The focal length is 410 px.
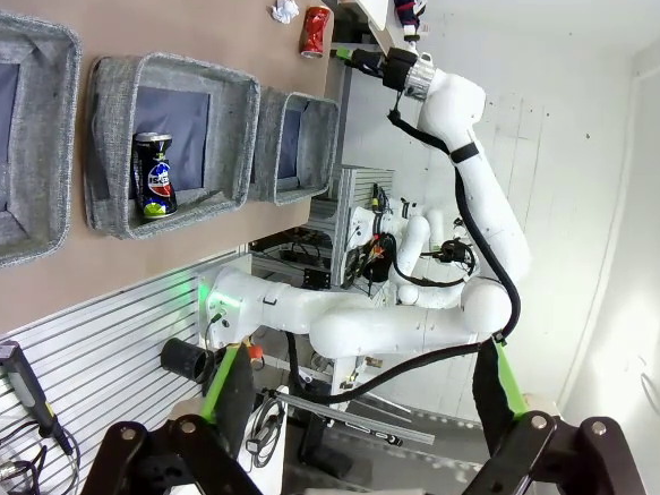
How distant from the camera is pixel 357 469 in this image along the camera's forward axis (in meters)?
3.184

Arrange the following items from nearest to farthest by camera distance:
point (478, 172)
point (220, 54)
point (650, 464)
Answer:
point (220, 54)
point (478, 172)
point (650, 464)

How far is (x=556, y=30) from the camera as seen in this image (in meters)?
2.657

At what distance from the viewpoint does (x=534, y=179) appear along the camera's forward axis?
3.100 metres

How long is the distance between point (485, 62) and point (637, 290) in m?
2.210

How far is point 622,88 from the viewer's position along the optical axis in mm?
2645

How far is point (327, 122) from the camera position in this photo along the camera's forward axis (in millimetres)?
970

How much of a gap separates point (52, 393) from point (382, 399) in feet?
12.096

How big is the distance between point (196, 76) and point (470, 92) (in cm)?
54.8

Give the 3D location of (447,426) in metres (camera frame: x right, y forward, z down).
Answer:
(1.188, 3.782, 1.823)

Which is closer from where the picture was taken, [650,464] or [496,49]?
[650,464]

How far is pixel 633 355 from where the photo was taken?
6.856ft

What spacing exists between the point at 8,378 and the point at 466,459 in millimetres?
3847

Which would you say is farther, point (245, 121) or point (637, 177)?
point (637, 177)

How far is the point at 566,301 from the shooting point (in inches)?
123.12

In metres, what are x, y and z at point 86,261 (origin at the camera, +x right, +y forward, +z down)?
(-0.319, 0.471, 0.018)

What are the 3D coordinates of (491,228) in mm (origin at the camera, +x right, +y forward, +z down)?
(321, 769, -38)

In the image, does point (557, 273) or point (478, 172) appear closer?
point (478, 172)

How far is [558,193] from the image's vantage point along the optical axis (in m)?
3.036

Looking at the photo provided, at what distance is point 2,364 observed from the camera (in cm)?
44.2

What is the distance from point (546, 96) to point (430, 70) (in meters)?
2.809

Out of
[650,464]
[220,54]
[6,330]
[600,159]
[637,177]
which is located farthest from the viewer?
[600,159]

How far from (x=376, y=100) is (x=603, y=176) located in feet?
6.916
